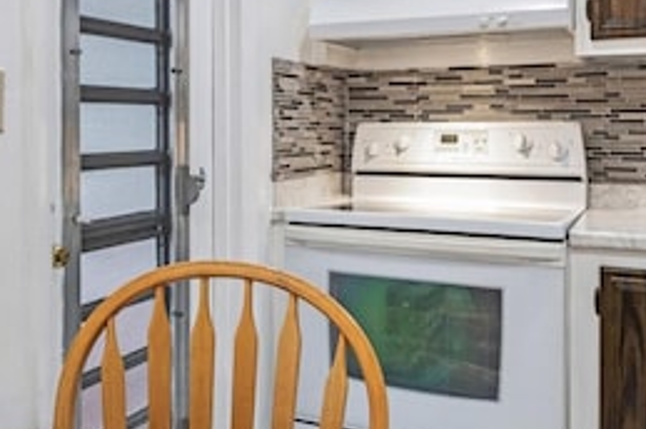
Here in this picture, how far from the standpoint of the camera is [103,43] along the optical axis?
1.85 m

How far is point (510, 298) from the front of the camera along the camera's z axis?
2281 millimetres

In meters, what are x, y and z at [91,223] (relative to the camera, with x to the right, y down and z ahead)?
(-0.56, 0.02, 1.84)

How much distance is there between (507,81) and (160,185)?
1.38 meters

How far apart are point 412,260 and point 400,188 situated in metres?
0.60

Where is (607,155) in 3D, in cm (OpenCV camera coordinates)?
(93, -21, 280)

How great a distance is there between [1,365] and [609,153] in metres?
2.11

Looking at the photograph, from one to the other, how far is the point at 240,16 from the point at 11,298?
118 cm

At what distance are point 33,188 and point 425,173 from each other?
171 cm

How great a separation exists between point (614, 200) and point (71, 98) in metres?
1.87

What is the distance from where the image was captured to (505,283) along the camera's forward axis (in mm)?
2281

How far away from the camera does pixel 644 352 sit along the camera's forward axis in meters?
2.24

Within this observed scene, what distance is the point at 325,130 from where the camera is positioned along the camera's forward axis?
2.96m

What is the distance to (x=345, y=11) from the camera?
2689 millimetres

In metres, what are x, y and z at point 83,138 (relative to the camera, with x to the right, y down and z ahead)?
(-0.57, -0.18, 1.80)

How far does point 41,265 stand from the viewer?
1501mm

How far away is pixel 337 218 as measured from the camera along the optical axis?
2.46m

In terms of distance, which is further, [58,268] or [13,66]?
[58,268]

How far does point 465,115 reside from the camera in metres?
2.94
